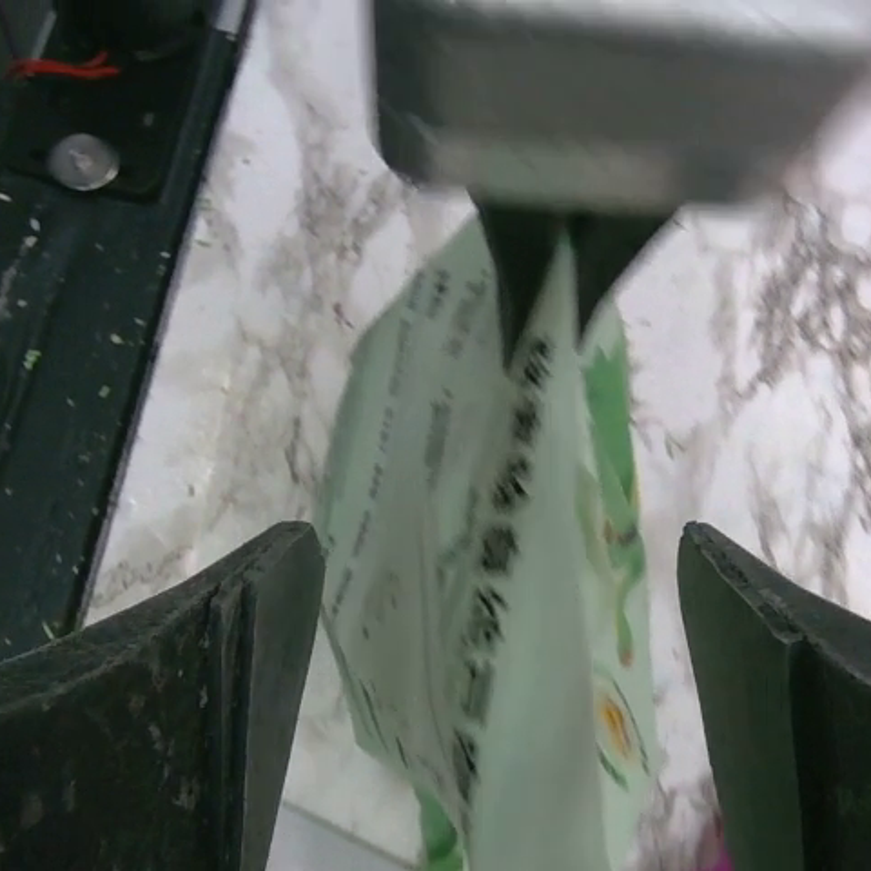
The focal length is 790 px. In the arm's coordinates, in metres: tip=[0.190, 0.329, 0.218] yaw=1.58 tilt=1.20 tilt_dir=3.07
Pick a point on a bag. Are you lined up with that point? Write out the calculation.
Bag: pixel (528, 688)
Where the gripper would land if lowered straight down: (493, 544)
Offset right in the picture ~ 0.007 m
Offset up in the picture ~ -0.026 m
Picture right, in the arm's axes = (cos(yaw), sin(yaw)) = (cos(1.58), sin(1.58)) = (-0.009, 1.000)
Picture up, in the arm's axes = (-sin(yaw), cos(yaw)) = (-1.000, -0.009)
Move = offset right * picture right + offset up * picture up = 0.007 * (-0.009, 1.000) + (-0.026) * (-1.000, -0.009) = (0.026, 0.007) m
Target = tip + move = (0.190, 0.329) + (0.026, 0.007) = (0.216, 0.336) m
Distance to move = sqrt(0.026**2 + 0.007**2) = 0.027 m
Lined up (within 0.02 m)? 0.027 >= 0.02, so no
